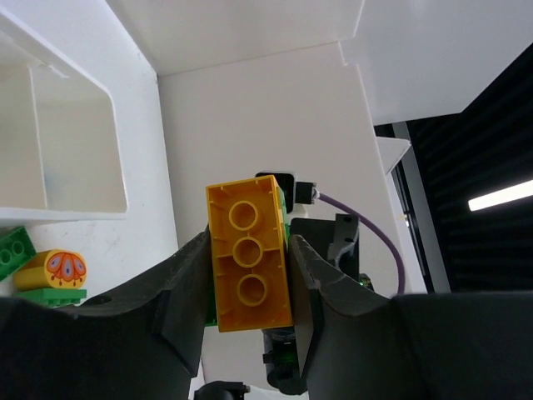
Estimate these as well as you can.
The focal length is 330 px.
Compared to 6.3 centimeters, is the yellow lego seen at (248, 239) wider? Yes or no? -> no
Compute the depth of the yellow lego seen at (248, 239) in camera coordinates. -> 13.2 centimeters
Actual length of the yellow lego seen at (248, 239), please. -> 6.1 centimeters
